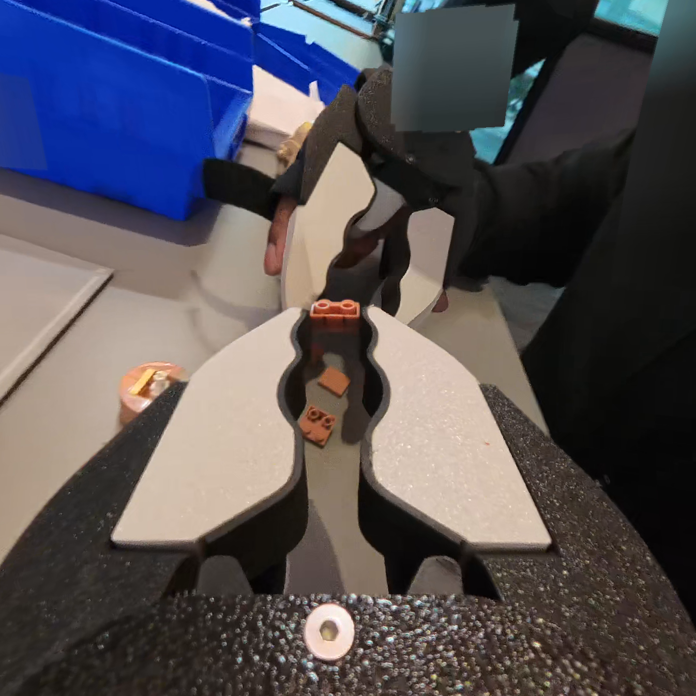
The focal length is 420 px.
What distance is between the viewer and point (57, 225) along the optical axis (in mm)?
255

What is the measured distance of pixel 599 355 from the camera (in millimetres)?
301

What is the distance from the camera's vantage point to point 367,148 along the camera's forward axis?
0.208 meters

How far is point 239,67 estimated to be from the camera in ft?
1.309

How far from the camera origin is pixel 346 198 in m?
0.194

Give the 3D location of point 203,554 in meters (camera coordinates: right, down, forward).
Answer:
(-0.022, 0.031, 0.061)

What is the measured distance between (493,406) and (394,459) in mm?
27

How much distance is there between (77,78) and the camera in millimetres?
231

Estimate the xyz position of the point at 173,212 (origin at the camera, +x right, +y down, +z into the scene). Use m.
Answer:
(-0.129, -0.099, 0.299)

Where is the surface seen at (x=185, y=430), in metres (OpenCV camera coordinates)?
(-0.032, 0.016, 0.080)

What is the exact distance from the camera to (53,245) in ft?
0.793

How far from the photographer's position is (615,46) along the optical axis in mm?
739

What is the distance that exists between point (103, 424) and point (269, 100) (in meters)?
0.429

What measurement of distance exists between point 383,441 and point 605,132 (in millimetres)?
943

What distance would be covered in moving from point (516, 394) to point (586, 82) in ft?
2.508

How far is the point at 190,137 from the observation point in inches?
10.10
